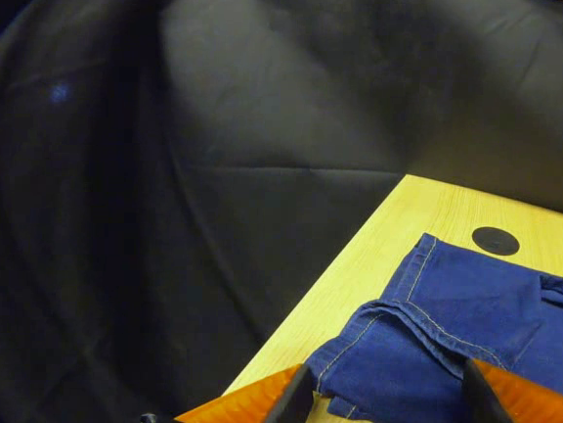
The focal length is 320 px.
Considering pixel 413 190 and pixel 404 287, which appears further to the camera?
pixel 413 190

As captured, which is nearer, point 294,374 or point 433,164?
point 294,374

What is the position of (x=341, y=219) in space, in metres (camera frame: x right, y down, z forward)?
(0.102, 0.016, 0.528)

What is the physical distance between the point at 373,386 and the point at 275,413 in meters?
0.09

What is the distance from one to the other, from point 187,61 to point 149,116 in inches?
4.90

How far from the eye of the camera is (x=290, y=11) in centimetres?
38.8

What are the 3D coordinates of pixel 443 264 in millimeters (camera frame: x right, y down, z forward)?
(143, 54, 248)

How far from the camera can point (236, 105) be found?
1.640 feet

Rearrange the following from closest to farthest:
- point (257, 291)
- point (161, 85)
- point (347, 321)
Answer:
point (347, 321)
point (161, 85)
point (257, 291)

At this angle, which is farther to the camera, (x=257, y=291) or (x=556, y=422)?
(x=257, y=291)

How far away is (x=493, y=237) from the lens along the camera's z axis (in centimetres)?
29.3

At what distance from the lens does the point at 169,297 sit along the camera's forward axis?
56.4cm

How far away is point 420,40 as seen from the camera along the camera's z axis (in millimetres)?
325

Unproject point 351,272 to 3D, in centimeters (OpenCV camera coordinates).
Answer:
(6.1, 6.2, 27.0)

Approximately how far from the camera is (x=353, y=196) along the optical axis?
49.8cm

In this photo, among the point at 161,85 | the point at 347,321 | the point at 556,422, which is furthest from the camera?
the point at 161,85

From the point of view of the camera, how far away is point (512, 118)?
0.31 metres

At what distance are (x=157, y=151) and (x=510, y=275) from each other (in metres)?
0.59

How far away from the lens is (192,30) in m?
0.46

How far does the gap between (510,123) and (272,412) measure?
1.402 feet

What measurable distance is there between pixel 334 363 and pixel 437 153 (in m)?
0.36

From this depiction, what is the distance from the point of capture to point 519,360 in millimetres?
147

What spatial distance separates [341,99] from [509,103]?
0.23 m
